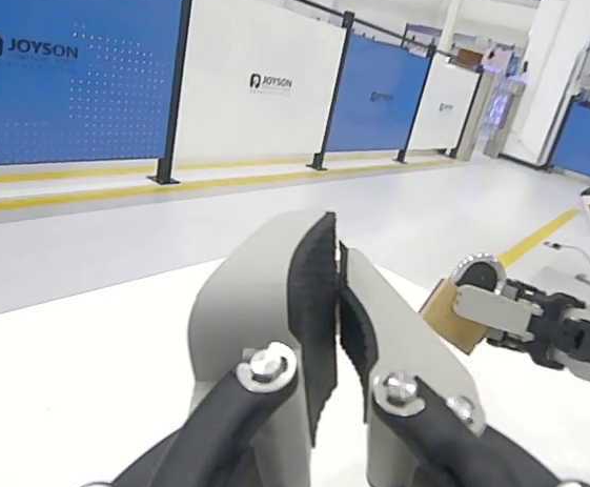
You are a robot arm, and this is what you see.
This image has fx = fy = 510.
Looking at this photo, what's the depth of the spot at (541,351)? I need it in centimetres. The camera sees the spot at (541,351) at a depth of 31.0 cm.
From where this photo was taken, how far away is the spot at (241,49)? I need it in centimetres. The camera sees the spot at (241,49) at a depth of 287.9 cm.
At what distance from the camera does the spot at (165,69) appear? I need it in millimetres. The camera sees the spot at (165,69) at a depth of 2553 mm.
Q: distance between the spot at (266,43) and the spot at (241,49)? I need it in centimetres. The vector from the spot at (266,43) to the spot at (241,49) has a length of 19.3 cm.
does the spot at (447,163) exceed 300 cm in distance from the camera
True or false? True
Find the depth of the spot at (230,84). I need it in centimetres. Seen from the camera, the spot at (230,84) lies at a depth of 292.2 cm.
